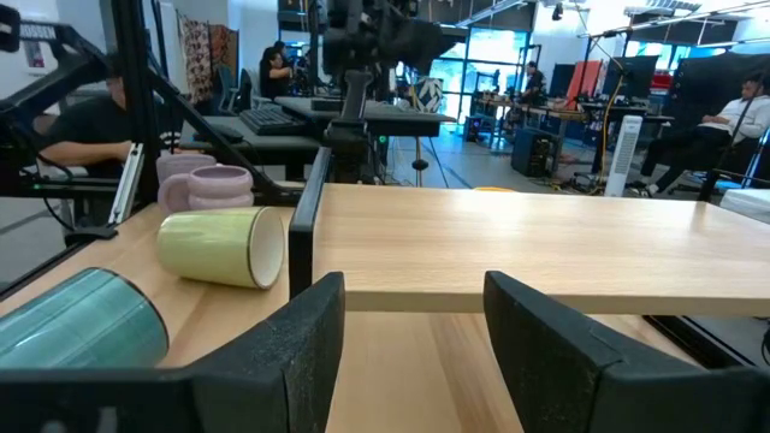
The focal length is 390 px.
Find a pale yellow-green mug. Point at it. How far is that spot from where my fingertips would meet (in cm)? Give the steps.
Where the fingertips would meet: pixel (420, 284), depth ≈ 10.9 cm
Pale yellow-green mug: pixel (220, 244), depth ≈ 42.2 cm
Forward = object depth − fingertip depth = 42.2 − 10.9 = 31.3 cm
Right of the fingertips ≈ -18.6 cm
Down from the fingertips ≈ 1.1 cm
Distance = √(forward² + right² + down²) = √(31.3² + (-18.6)² + 1.1²) = 36.4 cm
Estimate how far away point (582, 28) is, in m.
4.031
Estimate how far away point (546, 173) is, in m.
3.677
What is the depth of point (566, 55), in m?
4.171
